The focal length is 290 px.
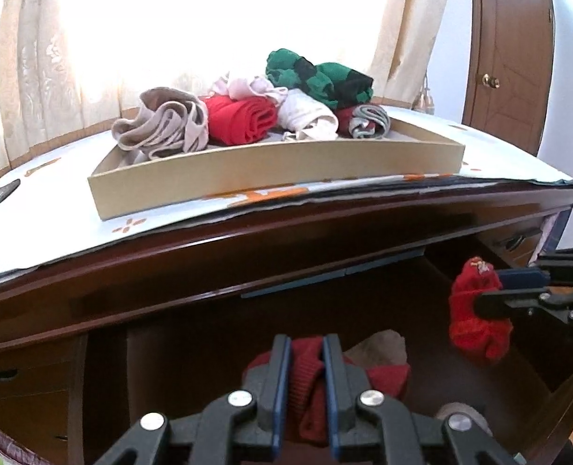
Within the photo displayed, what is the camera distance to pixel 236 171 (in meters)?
0.159

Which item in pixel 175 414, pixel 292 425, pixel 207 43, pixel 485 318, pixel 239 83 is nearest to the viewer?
pixel 292 425

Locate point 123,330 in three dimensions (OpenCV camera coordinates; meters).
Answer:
(-0.161, 0.089, 0.236)

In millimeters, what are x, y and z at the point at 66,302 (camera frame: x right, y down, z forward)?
(-120, 32, 118)

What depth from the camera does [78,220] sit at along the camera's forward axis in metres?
0.144

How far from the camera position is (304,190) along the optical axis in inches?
6.05

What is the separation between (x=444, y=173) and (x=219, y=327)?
24.0 cm

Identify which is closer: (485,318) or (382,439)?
(382,439)

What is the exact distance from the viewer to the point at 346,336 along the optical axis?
245mm

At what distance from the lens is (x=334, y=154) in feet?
0.566

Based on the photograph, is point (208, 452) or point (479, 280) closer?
point (208, 452)

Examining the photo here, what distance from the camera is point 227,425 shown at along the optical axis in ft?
0.196

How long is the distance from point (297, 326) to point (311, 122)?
19.2cm

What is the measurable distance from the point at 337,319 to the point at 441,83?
2.870 ft

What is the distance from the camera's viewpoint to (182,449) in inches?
2.23

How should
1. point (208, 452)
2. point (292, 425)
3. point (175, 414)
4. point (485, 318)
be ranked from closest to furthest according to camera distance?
point (208, 452) → point (292, 425) → point (485, 318) → point (175, 414)

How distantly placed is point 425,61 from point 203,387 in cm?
88.4

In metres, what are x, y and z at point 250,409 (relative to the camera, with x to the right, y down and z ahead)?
(-0.011, 0.048, 0.068)

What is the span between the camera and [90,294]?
123mm

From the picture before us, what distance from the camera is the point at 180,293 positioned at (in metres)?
0.149

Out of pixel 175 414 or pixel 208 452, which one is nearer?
pixel 208 452

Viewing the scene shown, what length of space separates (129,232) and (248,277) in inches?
2.81

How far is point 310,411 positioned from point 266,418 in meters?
0.026
